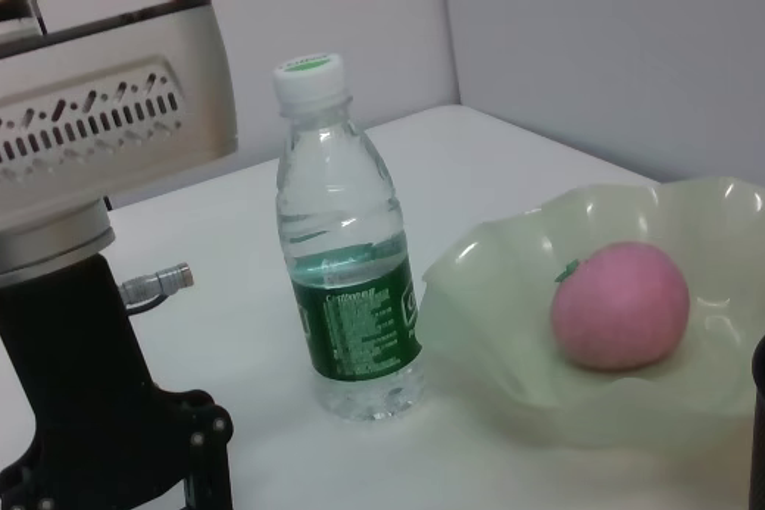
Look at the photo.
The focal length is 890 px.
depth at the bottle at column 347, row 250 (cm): 41
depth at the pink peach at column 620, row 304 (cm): 42
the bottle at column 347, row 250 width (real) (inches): 2
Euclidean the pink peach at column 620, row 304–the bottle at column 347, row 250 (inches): 5
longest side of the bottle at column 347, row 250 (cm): 18
